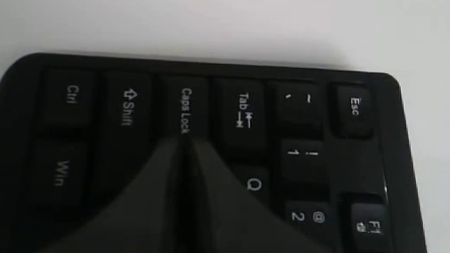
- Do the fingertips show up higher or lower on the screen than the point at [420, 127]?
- Lower
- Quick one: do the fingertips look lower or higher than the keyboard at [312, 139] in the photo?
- Lower
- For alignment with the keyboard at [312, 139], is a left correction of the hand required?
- No
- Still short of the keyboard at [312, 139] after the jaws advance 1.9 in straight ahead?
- No
